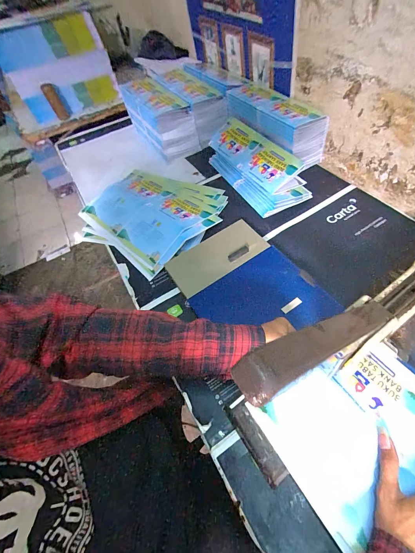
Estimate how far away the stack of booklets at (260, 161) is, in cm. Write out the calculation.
Endpoints: (229, 119), (308, 200)
Actual size ≈ 30.7 cm
Size in pixels = sqrt((308 - 229)^2 + (200 - 119)^2) = 113 px
Focal length ≈ 260 px
Depth = focal length * actual size / size in pixels = 260 * 30.7 / 113 = 70.6 cm
